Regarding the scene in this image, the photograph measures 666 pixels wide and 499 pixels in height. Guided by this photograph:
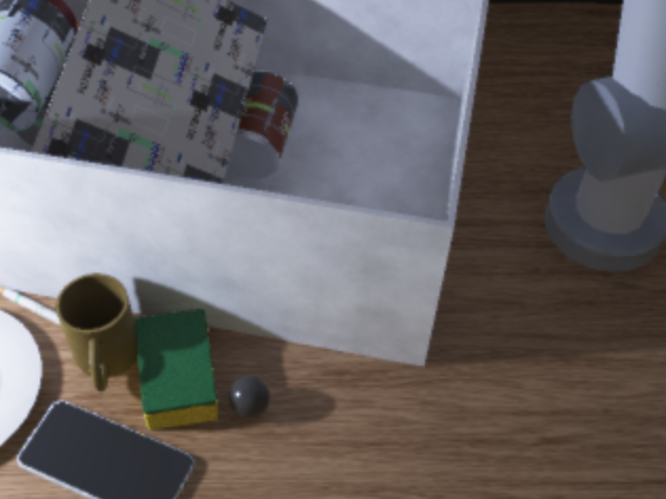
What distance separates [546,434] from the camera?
87.9 centimetres

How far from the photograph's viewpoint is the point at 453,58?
1.112m

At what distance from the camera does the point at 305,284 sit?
849 mm

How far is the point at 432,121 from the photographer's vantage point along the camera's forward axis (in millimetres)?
1132

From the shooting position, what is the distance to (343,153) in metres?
1.095

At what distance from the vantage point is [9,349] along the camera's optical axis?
35.63 inches

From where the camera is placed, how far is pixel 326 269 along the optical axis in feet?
2.707

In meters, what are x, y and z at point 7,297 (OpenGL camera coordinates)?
(-0.344, -0.050, -0.950)

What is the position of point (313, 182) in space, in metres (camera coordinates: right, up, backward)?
(-0.022, 0.077, -1.065)

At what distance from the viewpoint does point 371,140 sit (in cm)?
110.9

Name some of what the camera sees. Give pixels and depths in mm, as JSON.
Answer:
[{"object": "can", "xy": [263, 125], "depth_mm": 1020}, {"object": "phone", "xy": [108, 464], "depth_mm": 836}, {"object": "jar", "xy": [15, 60], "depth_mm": 916}, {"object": "box", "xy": [153, 75], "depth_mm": 943}]
